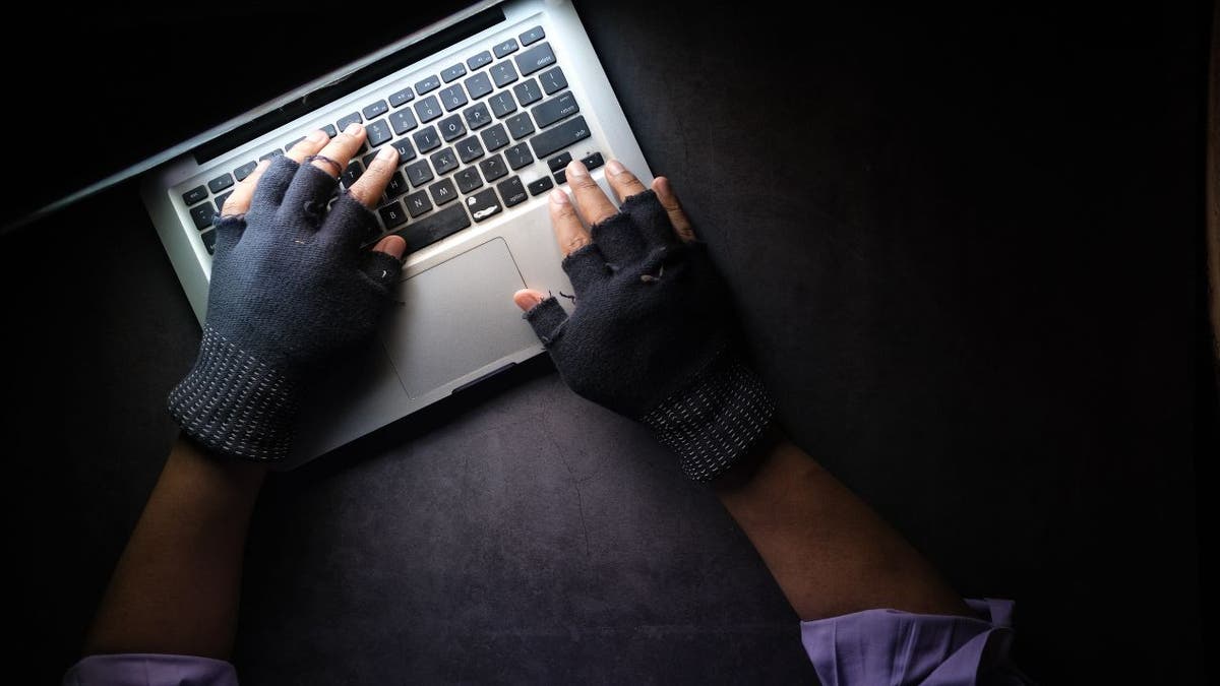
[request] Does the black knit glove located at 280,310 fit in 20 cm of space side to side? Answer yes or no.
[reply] yes
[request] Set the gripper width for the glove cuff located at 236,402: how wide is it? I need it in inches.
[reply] That'd be about 3.1 in.
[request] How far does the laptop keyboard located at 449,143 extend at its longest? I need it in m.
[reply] Probably 0.263 m.
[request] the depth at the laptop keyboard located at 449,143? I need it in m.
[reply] The depth is 0.527 m.
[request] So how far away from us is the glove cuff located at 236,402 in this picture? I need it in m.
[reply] The glove cuff located at 236,402 sits about 0.516 m away.
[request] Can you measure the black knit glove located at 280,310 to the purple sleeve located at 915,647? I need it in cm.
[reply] It's about 45.3 cm.
